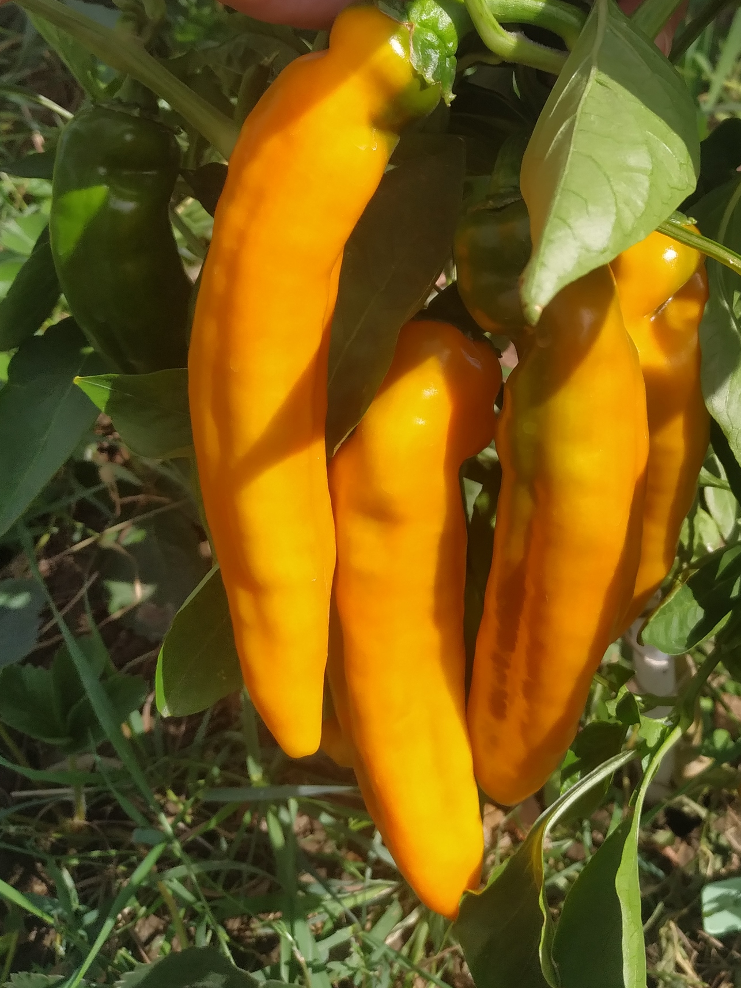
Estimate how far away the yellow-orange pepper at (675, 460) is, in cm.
24.3
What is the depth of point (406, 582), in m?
0.238
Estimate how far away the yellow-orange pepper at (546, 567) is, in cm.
22.3
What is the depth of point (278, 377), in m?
0.210
